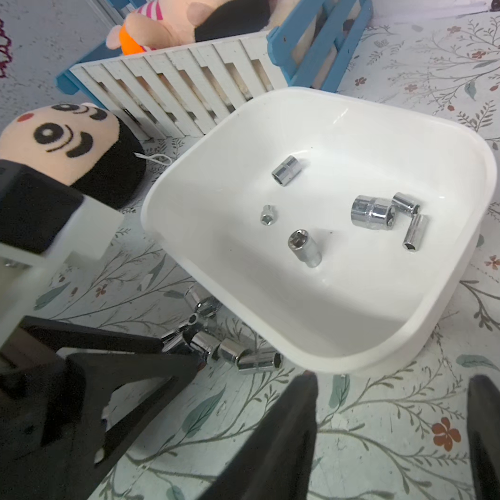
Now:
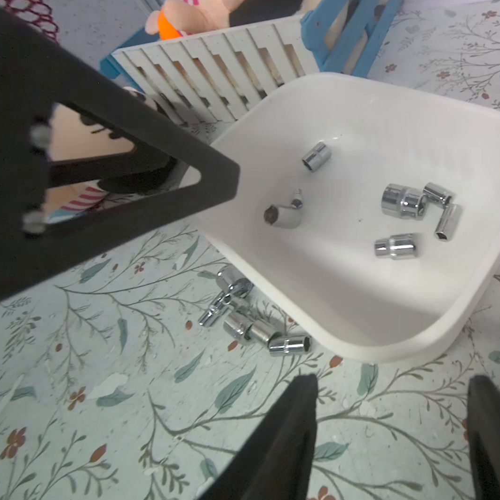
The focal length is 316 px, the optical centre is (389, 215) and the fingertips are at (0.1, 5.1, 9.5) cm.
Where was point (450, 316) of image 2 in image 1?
[415, 322]
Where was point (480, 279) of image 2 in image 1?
[443, 284]
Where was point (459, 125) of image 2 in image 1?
[424, 137]
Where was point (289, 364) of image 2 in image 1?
[260, 381]
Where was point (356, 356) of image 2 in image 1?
[326, 369]
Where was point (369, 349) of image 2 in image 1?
[338, 360]
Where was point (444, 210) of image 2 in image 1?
[412, 219]
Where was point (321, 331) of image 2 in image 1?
[290, 346]
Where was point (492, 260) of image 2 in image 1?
[454, 265]
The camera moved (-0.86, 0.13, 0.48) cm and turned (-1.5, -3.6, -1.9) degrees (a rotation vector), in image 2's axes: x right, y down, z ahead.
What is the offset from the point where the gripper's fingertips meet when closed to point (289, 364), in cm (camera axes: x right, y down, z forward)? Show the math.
In image 1: (260, 381)
Lens distortion: small
Corrected for the turn = (260, 381) rotated by (1.5, 3.6, 1.9) degrees = (279, 363)
Disparity in x = 279 - 289 = -10 px
Pixels from centre = 279 - 389 = -110 px
Depth = (focal length * move right - pixels from centre * move ahead) / disparity = (316 * (-0.86) - (-110) * 0.48) / (-10) = (-271.76 - (-52.8)) / (-10) = -218.96 / (-10) = 21.9 cm
Right of the camera ~ -6.9 cm
Down from the camera ~ 9.7 cm
Offset = (right, down, depth) - fingertips = (-6.9, 9.7, 21.9) - (0.1, 5.1, 9.5) = (-7.0, 4.6, 12.4) cm
Would closing now pinch that exact spot? no
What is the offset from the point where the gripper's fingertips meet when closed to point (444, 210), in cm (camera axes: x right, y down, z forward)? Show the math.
In image 1: (412, 219)
Lens distortion: small
Corrected for the turn = (412, 219) rotated by (1.5, 3.6, 1.9) degrees = (432, 212)
Disparity in x = 432 - 444 = -12 px
Pixels from centre = 432 - 389 = 43 px
Depth = (focal length * move right - pixels from centre * move ahead) / disparity = (316 * (-0.86) - 43 * 0.48) / (-12) = (-271.76 - 20.64) / (-12) = -292.4 / (-12) = 24.4 cm
Right of the camera = (x - centre x) * depth / focal length = (444 - 389) * 24.4 / 316 = 4.2 cm
Down from the camera = (y - centre y) * depth / focal length = (210 - 215) * 24.4 / 316 = -0.4 cm
Offset = (right, down, depth) - fingertips = (4.2, -0.4, 24.4) - (0.1, 5.1, 9.5) = (4.1, -5.5, 14.9) cm
Would closing now pinch that exact spot? no
